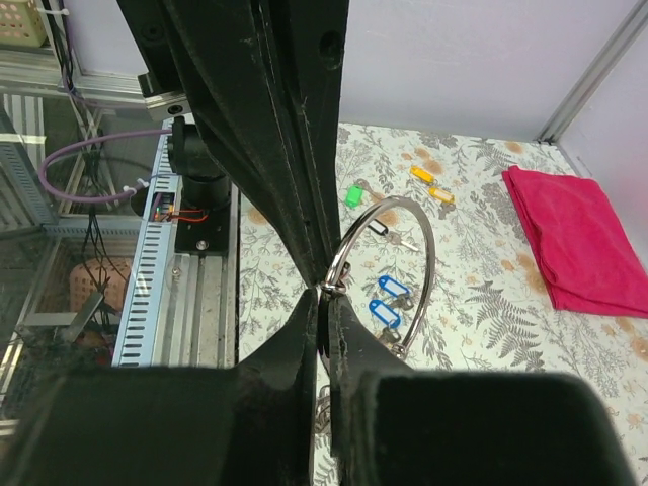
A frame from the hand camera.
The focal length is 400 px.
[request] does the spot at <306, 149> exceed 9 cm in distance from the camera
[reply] Yes.
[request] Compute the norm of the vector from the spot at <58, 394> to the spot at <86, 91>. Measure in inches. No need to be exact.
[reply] Roughly 33 in.
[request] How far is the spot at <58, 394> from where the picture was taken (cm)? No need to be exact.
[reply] 3 cm, roughly.
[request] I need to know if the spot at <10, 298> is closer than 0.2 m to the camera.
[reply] No.
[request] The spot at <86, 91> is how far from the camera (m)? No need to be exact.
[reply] It's 0.70 m away.
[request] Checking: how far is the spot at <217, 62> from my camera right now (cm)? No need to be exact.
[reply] 10 cm from the camera.
